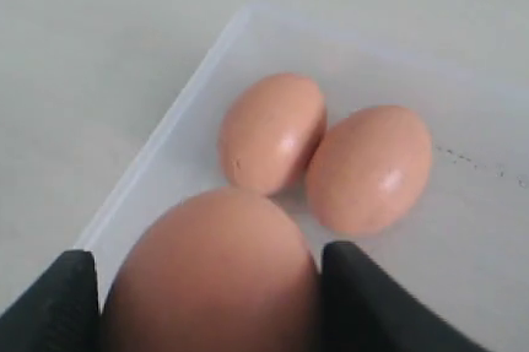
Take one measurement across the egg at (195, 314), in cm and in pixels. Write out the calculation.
Physical span ≈ 3.9 cm
Opposite edges: (102, 314), (318, 314)
Apparent span = 318 - 102 = 216 px
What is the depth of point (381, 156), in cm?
22.5
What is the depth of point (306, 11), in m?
0.324
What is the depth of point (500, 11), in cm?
29.4
